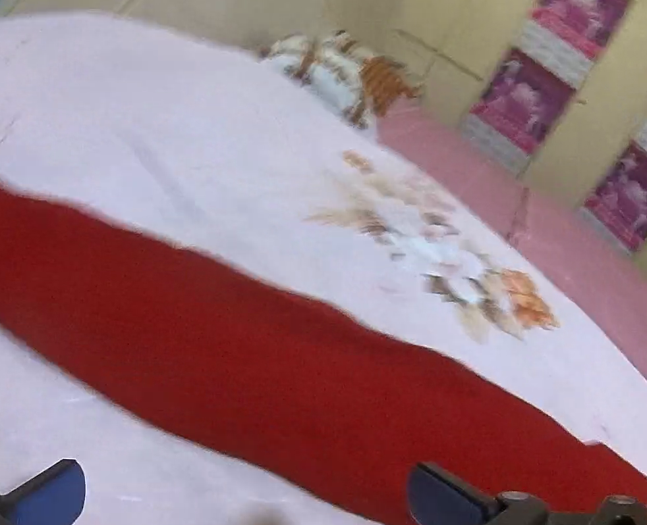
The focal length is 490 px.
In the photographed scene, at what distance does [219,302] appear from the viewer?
23.5 centimetres

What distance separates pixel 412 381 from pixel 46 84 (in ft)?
1.099

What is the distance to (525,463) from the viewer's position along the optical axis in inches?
10.09

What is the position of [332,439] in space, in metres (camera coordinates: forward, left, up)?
(0.208, -0.005, -0.077)

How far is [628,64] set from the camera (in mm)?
1970

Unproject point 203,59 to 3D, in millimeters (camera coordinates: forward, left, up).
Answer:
(490, 120, 223)

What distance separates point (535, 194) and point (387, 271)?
1.726m

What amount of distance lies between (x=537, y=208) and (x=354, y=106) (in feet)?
2.561

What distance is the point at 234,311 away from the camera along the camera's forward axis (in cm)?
23.4

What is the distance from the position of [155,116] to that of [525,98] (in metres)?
2.391

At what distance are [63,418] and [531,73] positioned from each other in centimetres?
260.2

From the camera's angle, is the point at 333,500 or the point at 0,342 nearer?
the point at 0,342

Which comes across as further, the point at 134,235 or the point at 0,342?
the point at 134,235

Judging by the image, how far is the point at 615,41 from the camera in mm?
1953

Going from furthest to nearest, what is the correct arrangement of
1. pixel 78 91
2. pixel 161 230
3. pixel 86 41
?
pixel 86 41 → pixel 78 91 → pixel 161 230

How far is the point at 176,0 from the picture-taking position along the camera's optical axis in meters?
1.070

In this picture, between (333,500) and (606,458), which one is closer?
(333,500)

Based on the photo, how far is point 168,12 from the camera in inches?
42.26

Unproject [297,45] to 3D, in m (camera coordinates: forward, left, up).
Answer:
(1.347, 0.055, 0.637)

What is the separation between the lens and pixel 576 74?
212.5cm

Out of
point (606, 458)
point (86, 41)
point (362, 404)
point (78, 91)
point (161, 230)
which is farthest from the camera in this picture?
point (86, 41)

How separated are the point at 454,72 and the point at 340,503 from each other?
257.8cm

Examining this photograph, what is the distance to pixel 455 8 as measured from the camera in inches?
89.10
